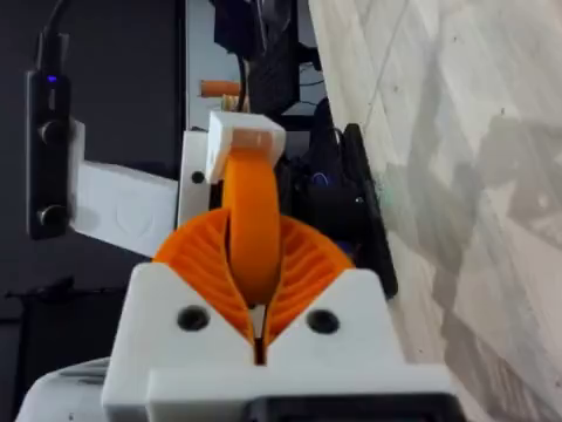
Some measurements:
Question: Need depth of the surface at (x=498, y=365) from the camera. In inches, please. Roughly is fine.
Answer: ~11 inches

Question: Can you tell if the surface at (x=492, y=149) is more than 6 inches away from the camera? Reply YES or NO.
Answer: YES

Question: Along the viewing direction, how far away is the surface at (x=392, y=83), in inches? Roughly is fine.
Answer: ~16 inches

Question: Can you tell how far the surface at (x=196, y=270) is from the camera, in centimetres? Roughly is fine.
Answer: ~16 centimetres

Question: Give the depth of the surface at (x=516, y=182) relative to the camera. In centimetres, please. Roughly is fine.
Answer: ~26 centimetres

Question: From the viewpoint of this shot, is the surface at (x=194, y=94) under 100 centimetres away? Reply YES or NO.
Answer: NO

